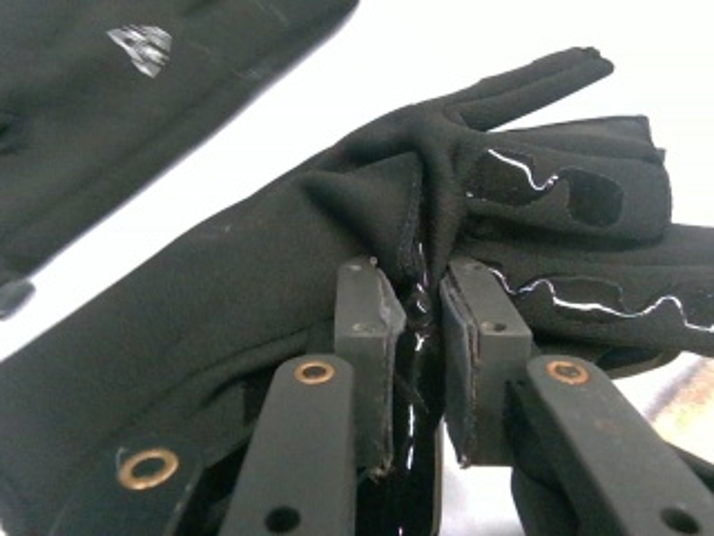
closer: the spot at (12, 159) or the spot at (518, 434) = the spot at (518, 434)
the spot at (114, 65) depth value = 14.1 cm
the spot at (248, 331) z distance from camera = 10.0 cm
